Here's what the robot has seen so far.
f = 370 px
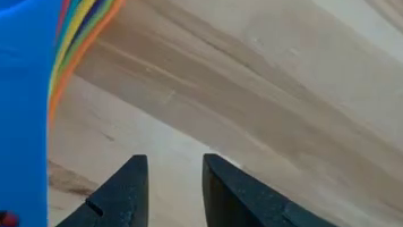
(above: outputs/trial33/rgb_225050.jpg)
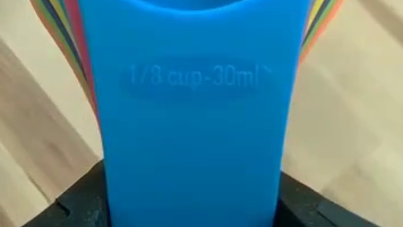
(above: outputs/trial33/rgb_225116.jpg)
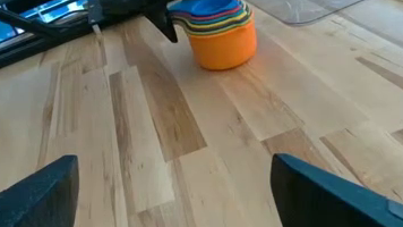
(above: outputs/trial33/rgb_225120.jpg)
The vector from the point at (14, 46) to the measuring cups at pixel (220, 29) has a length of 51 centimeters.
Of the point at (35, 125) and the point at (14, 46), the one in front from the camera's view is the point at (35, 125).
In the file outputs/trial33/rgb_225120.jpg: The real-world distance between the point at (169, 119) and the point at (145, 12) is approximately 17 centimeters.
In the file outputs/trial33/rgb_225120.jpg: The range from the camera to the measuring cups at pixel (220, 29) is 43 centimeters.
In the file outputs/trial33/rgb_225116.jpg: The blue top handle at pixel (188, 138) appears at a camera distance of 7 centimeters.
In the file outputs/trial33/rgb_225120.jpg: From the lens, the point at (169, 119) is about 41 centimeters away.
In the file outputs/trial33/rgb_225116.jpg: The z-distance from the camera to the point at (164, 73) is 7 centimeters.
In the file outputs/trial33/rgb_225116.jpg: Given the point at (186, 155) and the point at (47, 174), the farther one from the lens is the point at (47, 174).
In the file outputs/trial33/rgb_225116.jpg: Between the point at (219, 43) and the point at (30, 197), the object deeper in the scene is the point at (30, 197).
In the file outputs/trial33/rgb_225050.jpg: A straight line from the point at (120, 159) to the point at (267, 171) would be 8 centimeters long.
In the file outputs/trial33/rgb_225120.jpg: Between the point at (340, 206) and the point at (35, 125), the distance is 47 centimeters.
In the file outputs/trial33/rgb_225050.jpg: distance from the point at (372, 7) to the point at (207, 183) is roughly 15 centimeters
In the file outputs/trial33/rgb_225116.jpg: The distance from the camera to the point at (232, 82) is 7 centimeters.
